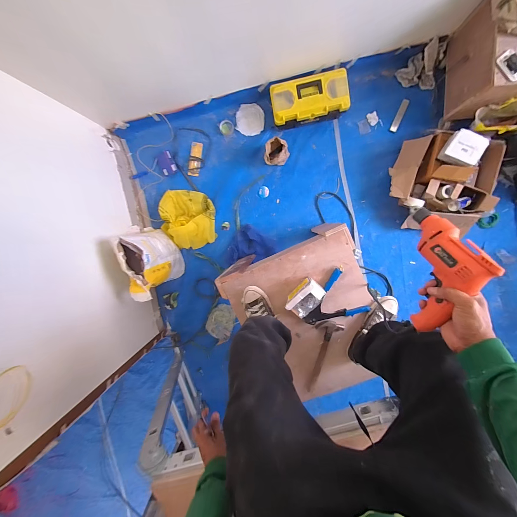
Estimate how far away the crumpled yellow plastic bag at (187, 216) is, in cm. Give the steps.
Opposite edges: (186, 190), (186, 249)
Real size ≈ 37.0 cm
Size in pixels = 249 - 190 = 59 px
Focal length ≈ 250 px
Depth = focal length · real size / size in pixels = 250 · 37.0 / 59 = 156.8 cm
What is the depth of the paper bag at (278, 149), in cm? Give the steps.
Opposite edges: (276, 136), (276, 166)
Real size ≈ 16.5 cm
Size in pixels = 166 - 136 = 30 px
Depth = focal length · real size / size in pixels = 250 · 16.5 / 30 = 137.5 cm
